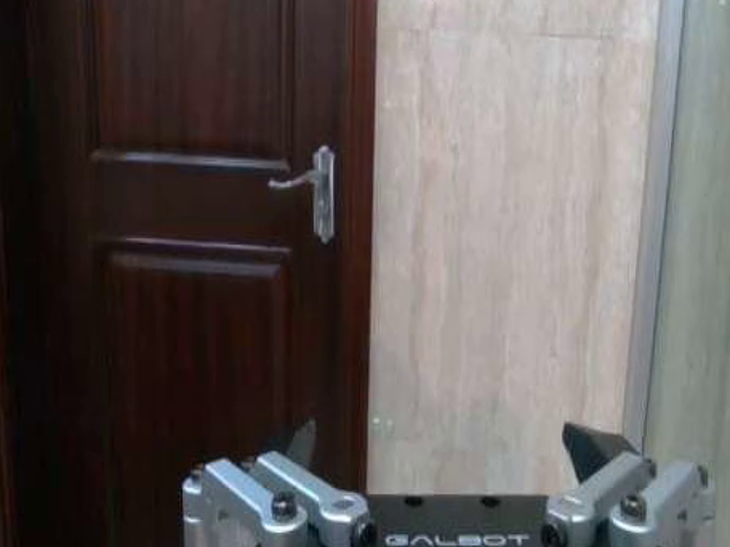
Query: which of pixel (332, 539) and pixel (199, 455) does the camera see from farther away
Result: Pixel (199, 455).
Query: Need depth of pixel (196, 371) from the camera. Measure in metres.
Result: Around 1.183 m.
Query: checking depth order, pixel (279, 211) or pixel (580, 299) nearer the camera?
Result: Pixel (580, 299).
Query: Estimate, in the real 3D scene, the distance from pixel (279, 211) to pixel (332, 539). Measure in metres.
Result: Around 0.995 m.
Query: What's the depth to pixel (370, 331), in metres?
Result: Around 1.012 m.
